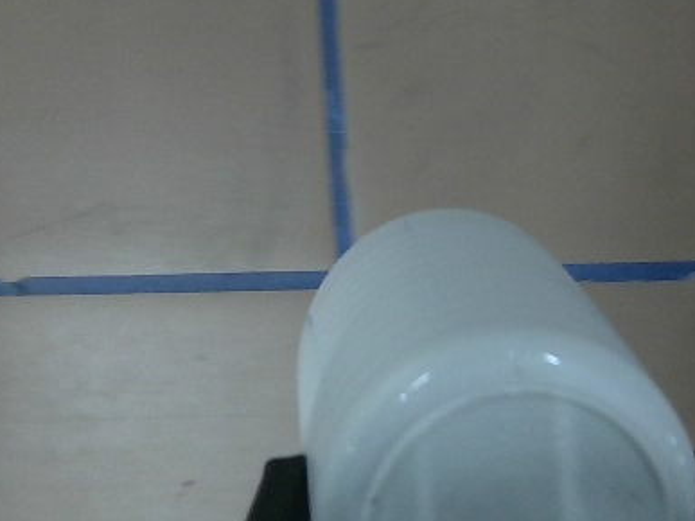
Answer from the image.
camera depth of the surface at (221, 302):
45.4 centimeters
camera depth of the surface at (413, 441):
12.2 centimeters
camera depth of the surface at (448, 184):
42.4 centimeters
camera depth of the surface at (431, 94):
41.8 centimeters
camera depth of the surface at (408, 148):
42.4 centimeters
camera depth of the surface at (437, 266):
15.3 centimeters
